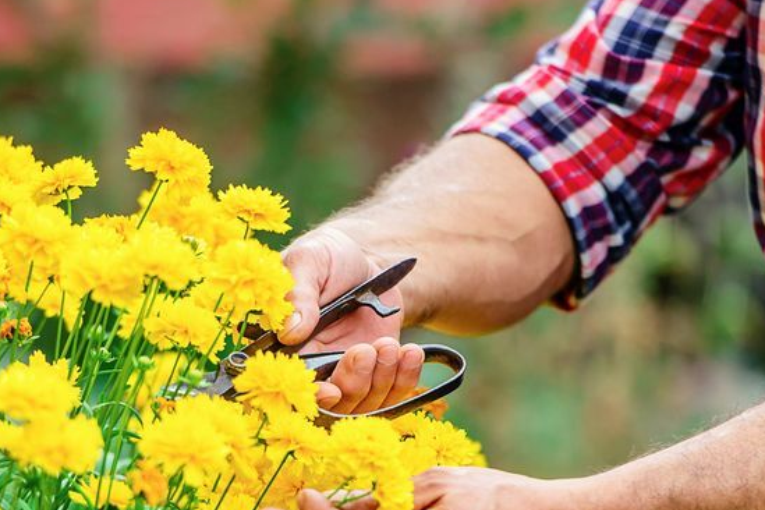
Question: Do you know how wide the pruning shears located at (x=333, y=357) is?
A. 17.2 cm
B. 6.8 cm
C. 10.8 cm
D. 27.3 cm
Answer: B.

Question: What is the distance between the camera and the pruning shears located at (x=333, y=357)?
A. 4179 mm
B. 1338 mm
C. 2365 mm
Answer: B.

